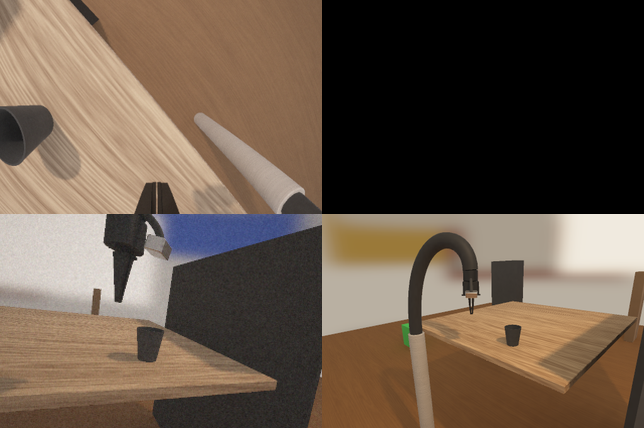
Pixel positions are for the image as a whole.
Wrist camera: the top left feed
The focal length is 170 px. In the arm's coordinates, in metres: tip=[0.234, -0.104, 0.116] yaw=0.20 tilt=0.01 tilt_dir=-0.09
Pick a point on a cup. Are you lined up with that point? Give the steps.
Cup: at (11, 134)
Where the gripper would land: (155, 122)
Gap right in the picture ≈ -0.230 m
Gap up in the picture ≈ -0.005 m
Picture right, in the arm's axes = (cos(yaw), sin(yaw)) = (cos(0.20), sin(0.20)) = (0.980, 0.199)
Picture up, in the arm's axes = (-sin(yaw), cos(yaw)) = (-0.199, 0.980)
Move = gap right × picture right + gap up × picture up = -0.230 × (0.980, 0.199) + (-0.005) × (-0.199, 0.980) = (-0.224, -0.051) m
Target = tip + move = (0.234, -0.104) + (-0.224, -0.051) = (0.010, -0.155) m
Length of the move = √((-0.224)² + (-0.051)²) = 0.230 m
Lined up (within 0.02 m)? 0.230 ≥ 0.02, so no
